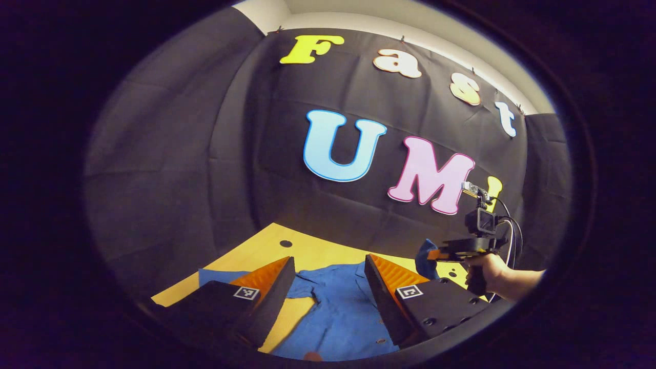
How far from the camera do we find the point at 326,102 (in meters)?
0.621

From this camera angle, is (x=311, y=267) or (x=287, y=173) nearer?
(x=311, y=267)

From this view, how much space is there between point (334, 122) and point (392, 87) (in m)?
0.359

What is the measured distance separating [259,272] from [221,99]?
852mm

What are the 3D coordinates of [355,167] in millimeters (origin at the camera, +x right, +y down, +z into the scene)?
(120, -100, 676)

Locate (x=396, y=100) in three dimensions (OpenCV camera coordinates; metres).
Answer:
(0.318, -0.452, 0.598)

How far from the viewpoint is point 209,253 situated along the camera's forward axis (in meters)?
0.710

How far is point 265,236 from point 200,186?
42.6cm

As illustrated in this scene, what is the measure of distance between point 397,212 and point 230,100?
99.4 cm

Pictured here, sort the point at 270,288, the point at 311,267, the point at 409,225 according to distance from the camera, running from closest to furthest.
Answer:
the point at 270,288 → the point at 311,267 → the point at 409,225

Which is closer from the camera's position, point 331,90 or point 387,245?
point 331,90

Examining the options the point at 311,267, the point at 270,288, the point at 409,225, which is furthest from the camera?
the point at 409,225

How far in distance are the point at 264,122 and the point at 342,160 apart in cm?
42.4

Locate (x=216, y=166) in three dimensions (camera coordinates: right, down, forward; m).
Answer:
(-0.533, -0.118, 0.659)

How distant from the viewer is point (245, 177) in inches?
30.57

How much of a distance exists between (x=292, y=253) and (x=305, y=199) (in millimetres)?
282

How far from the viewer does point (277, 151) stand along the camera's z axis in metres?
0.713

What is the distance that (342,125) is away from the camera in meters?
0.643

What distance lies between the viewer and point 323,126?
643mm

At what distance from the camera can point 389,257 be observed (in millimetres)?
733

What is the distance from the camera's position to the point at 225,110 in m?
0.585

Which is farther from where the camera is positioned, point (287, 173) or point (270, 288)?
point (287, 173)

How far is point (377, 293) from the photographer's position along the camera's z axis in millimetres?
90
